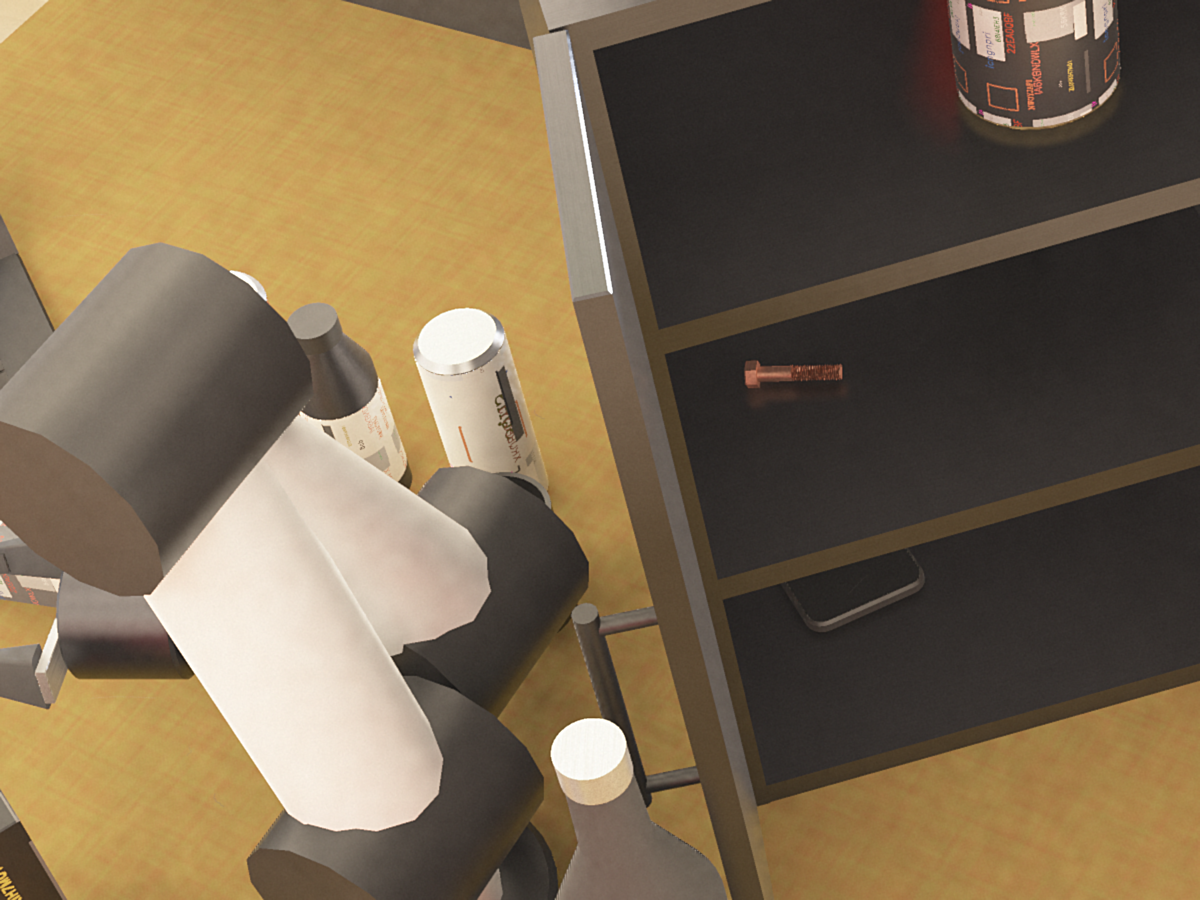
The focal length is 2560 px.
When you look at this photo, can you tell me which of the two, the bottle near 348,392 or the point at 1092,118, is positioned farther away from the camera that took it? bottle near 348,392
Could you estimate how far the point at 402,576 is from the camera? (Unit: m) 1.22
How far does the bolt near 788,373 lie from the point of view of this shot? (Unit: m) 1.30
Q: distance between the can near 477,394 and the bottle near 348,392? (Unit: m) 0.09
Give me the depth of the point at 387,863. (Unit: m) 1.20
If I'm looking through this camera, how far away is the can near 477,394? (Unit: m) 1.45
